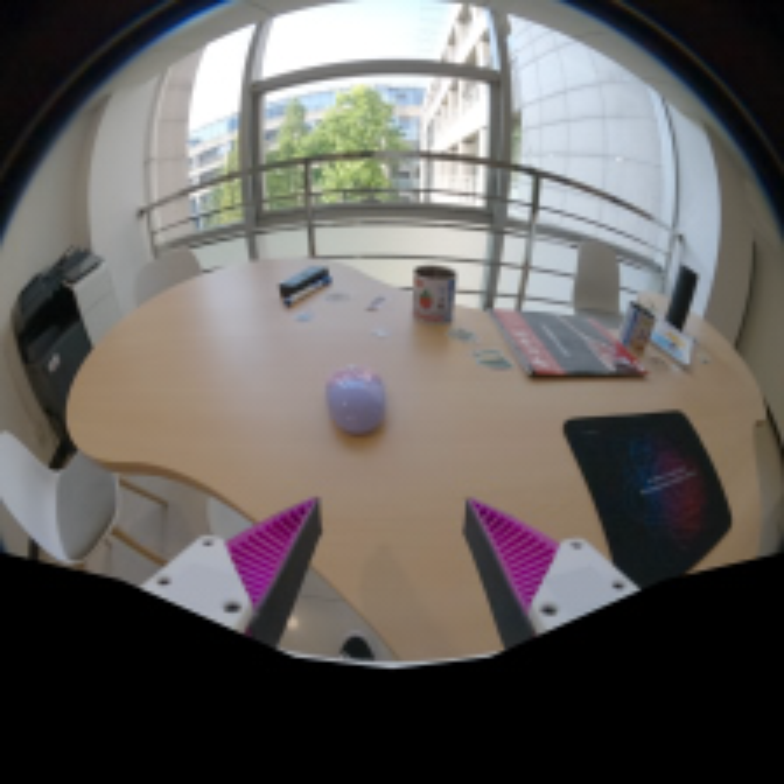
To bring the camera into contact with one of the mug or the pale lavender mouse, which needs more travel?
The mug

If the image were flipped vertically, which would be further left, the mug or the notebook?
The mug

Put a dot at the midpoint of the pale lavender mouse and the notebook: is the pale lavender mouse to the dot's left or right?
Left

